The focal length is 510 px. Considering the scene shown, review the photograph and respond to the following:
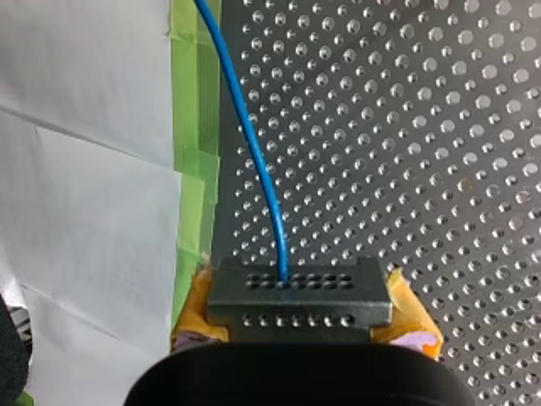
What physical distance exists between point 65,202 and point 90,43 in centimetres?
19.0

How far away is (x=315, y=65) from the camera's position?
401mm

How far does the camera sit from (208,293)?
0.128 m

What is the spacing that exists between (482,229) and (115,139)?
1.170 ft

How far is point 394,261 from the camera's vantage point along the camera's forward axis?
412mm

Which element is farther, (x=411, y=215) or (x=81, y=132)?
(x=81, y=132)

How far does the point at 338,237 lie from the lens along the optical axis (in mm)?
430

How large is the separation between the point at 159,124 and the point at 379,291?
39.8cm

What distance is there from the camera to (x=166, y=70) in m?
0.465

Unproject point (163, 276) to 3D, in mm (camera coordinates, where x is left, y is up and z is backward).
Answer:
(114, -79, -547)

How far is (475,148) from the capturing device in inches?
14.08

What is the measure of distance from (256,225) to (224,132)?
0.088 m

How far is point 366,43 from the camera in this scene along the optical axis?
1.228 feet

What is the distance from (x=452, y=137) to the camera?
0.364 m

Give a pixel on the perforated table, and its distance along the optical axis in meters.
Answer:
(480, 170), 0.361 meters

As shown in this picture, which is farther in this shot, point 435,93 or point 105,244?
point 105,244

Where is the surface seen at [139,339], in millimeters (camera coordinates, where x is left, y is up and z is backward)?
(153, -159, -598)

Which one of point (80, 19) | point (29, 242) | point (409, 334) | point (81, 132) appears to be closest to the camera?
point (409, 334)
